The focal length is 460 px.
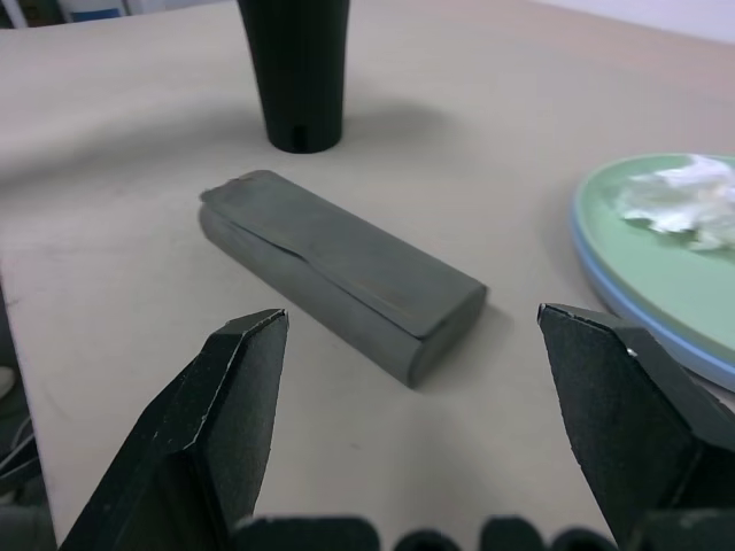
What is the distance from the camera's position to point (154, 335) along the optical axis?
211 millimetres

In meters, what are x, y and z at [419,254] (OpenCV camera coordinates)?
(0.026, -0.009, 0.206)

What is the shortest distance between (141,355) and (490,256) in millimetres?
180

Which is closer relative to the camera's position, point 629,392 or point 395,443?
point 629,392

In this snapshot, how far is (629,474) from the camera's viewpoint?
0.069 metres

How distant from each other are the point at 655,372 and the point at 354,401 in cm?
13.2

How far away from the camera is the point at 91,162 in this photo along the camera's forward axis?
1.067 feet

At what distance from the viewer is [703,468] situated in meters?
0.058

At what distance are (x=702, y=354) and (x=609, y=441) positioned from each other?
0.134m

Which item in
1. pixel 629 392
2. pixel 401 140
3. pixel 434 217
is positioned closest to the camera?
pixel 629 392

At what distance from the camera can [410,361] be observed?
0.175 meters

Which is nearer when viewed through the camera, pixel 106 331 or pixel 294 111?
pixel 106 331

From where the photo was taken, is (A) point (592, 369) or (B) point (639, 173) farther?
(B) point (639, 173)

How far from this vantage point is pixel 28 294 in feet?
0.766

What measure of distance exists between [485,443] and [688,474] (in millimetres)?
119

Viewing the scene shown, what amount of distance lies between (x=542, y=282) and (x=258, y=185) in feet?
0.519

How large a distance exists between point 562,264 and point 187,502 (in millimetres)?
227

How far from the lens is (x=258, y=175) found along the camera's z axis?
25.5 cm

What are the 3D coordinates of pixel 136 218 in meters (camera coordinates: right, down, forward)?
(-0.138, -0.034, 0.275)

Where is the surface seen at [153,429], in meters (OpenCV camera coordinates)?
(-0.028, 0.021, 0.062)

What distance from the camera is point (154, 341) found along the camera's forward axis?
8.24 inches

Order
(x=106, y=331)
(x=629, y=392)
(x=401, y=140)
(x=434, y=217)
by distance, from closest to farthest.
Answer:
(x=629, y=392) < (x=106, y=331) < (x=434, y=217) < (x=401, y=140)

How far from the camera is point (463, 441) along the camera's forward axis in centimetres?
17.2
